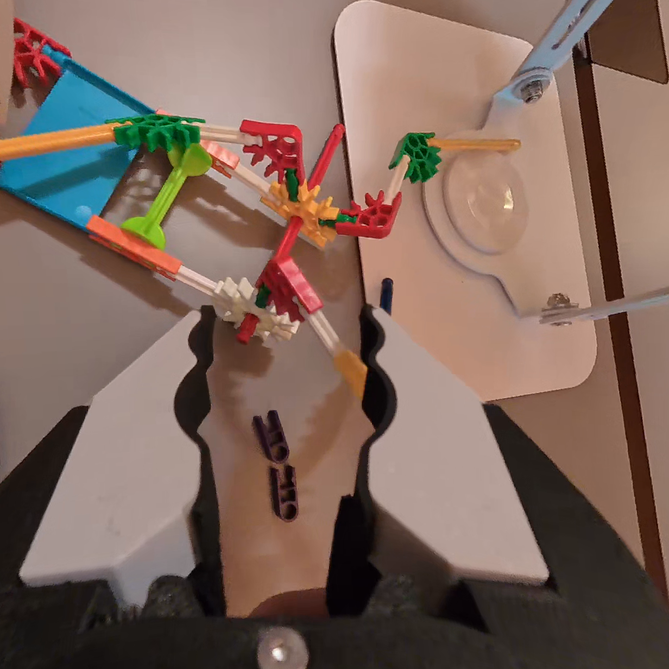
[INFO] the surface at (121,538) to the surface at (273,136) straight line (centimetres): 16.0
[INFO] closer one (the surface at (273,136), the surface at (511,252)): surface at (273,136)
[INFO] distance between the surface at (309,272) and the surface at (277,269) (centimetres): 7.2
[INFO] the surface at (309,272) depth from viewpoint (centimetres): 21.7
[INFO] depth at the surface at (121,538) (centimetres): 6.1
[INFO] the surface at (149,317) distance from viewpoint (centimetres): 17.8
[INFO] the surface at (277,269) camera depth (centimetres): 14.5
